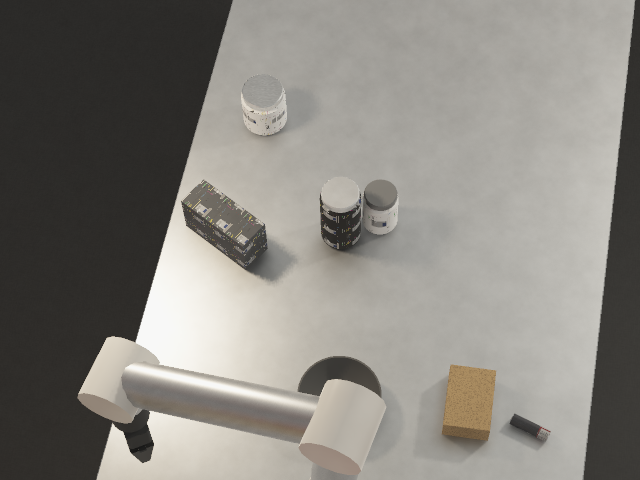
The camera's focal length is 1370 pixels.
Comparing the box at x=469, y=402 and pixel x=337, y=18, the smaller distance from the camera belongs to the box at x=469, y=402.
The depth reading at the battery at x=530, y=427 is 2.38 m.
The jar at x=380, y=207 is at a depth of 2.50 m.
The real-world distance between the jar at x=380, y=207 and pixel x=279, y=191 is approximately 0.24 m.
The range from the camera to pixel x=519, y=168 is 2.66 m.
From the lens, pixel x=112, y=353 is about 2.00 m away.
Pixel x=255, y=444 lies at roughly 2.40 m from the camera.
